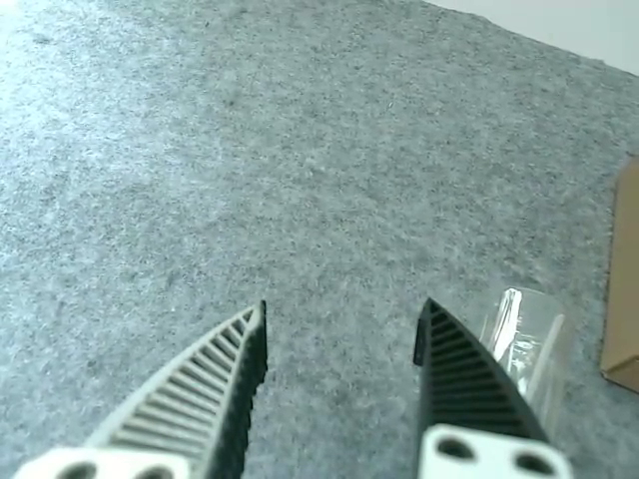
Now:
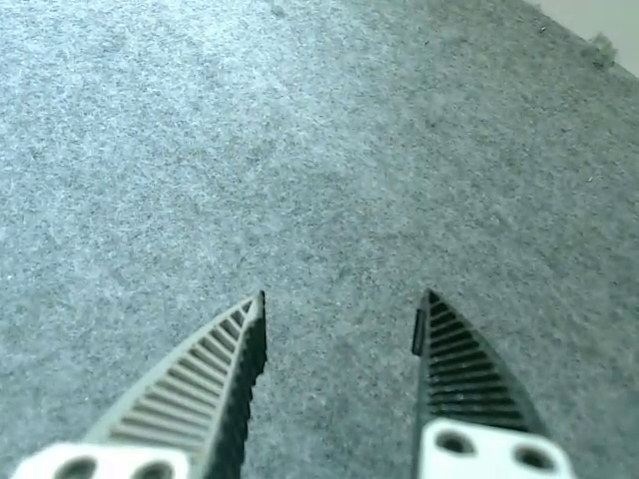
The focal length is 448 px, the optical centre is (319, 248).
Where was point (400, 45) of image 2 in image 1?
[181, 34]
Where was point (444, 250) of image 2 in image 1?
[268, 219]
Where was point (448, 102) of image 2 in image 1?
[242, 75]
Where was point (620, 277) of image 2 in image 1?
[436, 185]
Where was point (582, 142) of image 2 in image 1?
[376, 73]
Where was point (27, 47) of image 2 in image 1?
out of view
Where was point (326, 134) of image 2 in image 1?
[122, 147]
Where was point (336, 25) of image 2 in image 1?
[109, 34]
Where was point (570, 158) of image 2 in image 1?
[368, 91]
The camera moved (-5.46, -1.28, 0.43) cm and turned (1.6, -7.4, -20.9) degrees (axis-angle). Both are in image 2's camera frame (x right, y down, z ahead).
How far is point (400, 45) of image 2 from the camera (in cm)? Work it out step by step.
Same point in image 1: (181, 34)
Lens distortion: small
Without the rotation = (181, 34) rotated by (-1.6, 7.4, 20.9) degrees = (322, 29)
Disparity in x = 322 − 400 = -78 px
Pixels from centre = 322 − 319 = 3 px
Depth = (focal length × move right − pixels from centre × move ahead) ÷ disparity = (448 × (-5.46) − 3 × 0.43) ÷ (-78) = (-2446.08 − 1.29) ÷ (-78) = -2447.37 ÷ (-78) = 31.4 cm
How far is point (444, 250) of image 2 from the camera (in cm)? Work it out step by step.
Same point in image 1: (268, 219)
Lens distortion: small
Without the rotation = (268, 219) rotated by (-1.6, 7.4, 20.9) degrees = (336, 226)
Disparity in x = 336 − 444 = -108 px
Pixels from centre = 336 − 319 = 17 px
Depth = (focal length × move right − pixels from centre × move ahead) ÷ disparity = (448 × (-5.46) − 17 × 0.43) ÷ (-108) = (-2446.08 − 7.31) ÷ (-108) = -2453.39 ÷ (-108) = 22.7 cm
